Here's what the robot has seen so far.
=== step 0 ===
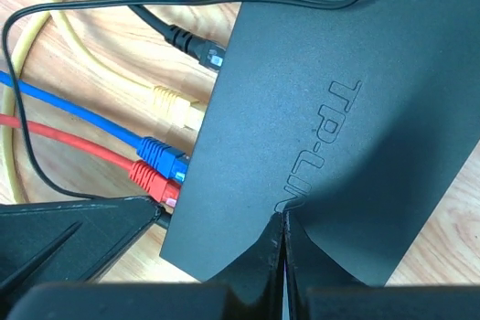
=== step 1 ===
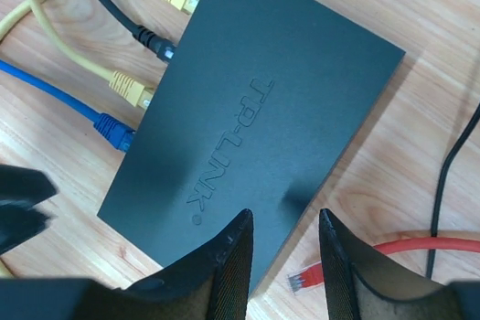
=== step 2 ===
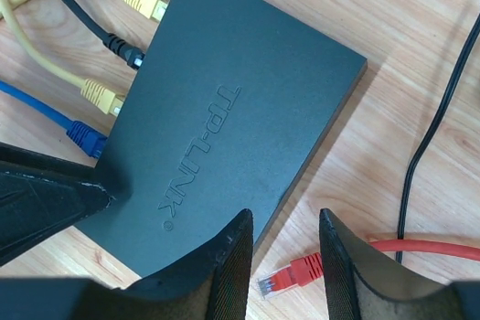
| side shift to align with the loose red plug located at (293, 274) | right 0.3 centimeters |
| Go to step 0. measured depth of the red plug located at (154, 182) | 17.7 centimeters |
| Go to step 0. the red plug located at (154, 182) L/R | left |
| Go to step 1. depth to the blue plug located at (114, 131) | 20.2 centimeters |
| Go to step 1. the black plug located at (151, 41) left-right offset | left 7.4 centimeters |
